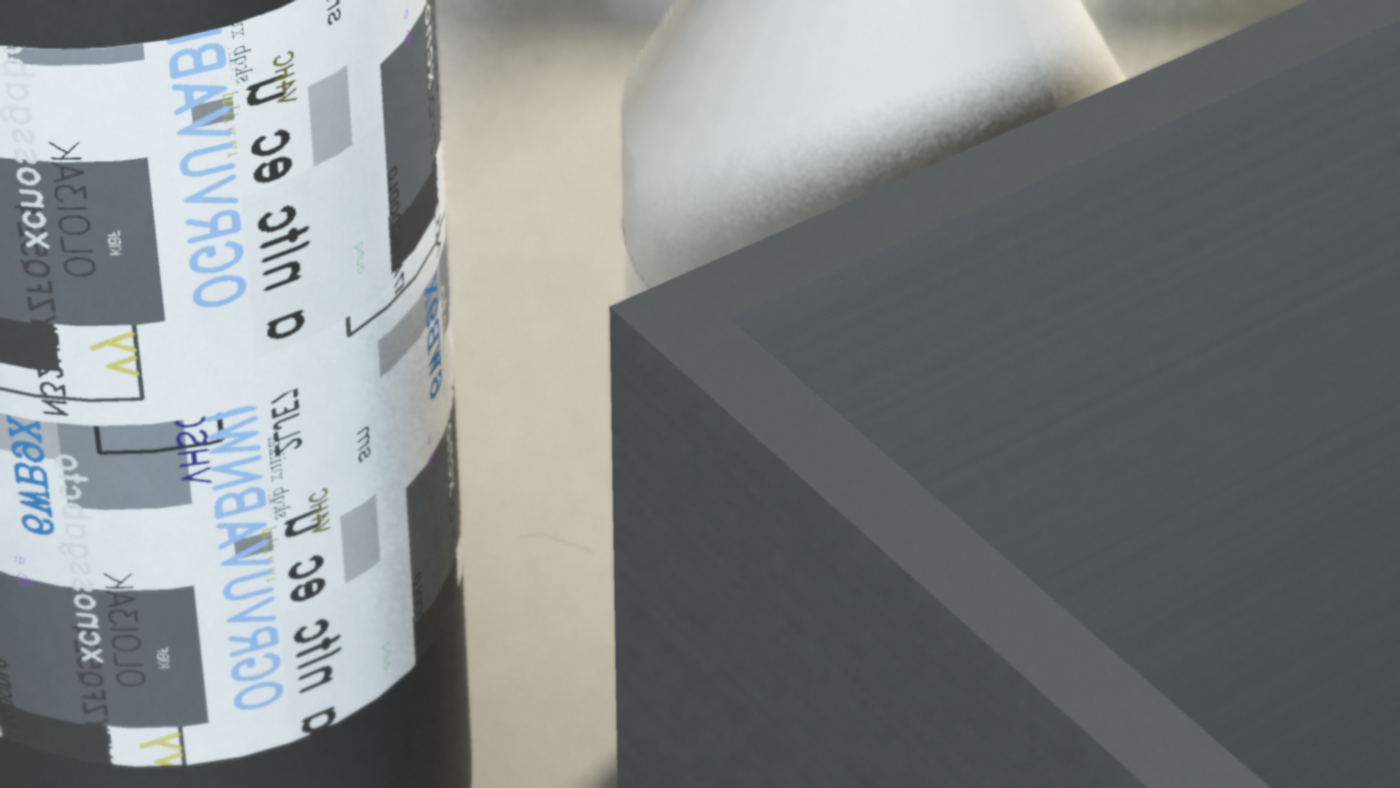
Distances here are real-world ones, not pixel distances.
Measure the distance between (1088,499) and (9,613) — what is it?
14.8cm

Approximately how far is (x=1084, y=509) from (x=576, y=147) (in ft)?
0.886

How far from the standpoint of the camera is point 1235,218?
1.326 feet

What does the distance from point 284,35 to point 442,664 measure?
11.5 centimetres

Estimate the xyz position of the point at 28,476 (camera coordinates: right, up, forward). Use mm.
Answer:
(-80, -10, 474)

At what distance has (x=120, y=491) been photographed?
18.66 inches

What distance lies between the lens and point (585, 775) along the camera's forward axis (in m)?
0.558

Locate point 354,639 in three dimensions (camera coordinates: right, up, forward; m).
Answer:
(-0.044, -0.031, 0.504)

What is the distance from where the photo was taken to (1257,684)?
455mm

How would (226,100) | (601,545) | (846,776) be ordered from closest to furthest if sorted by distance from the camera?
(846,776) → (226,100) → (601,545)

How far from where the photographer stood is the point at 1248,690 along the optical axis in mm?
455

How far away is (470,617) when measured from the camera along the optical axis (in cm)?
58.3

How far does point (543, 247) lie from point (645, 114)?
18.1 centimetres

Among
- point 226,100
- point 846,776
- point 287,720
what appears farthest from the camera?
point 287,720

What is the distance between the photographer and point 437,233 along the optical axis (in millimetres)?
489

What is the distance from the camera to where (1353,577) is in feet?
1.494

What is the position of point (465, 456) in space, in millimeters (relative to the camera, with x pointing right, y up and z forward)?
(-36, -10, 611)

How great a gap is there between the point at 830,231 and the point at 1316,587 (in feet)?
0.337

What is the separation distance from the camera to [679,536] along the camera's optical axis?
37.3 cm

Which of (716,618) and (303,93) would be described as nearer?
(716,618)

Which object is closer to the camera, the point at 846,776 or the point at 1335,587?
the point at 846,776

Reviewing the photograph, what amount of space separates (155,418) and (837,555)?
142 mm

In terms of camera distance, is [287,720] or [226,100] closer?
[226,100]
